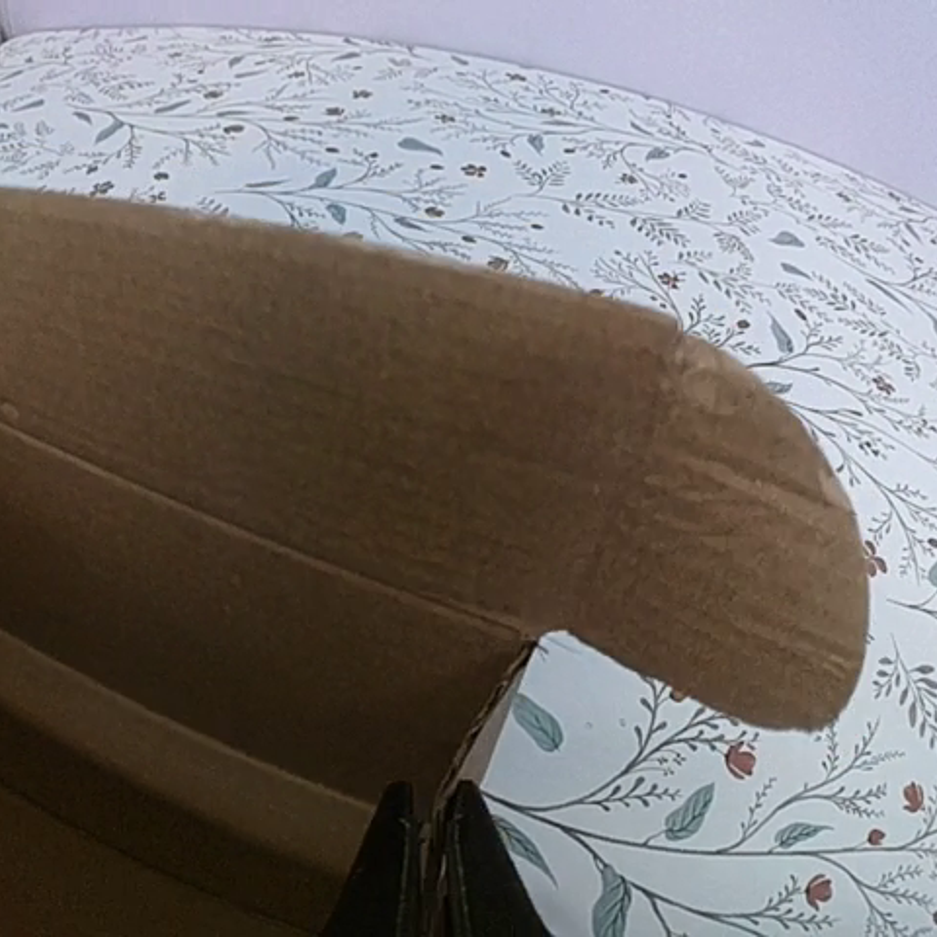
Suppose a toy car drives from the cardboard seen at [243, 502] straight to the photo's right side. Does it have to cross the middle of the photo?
yes
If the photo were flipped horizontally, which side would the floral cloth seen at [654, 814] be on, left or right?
left
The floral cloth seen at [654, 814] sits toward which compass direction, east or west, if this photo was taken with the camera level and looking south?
west
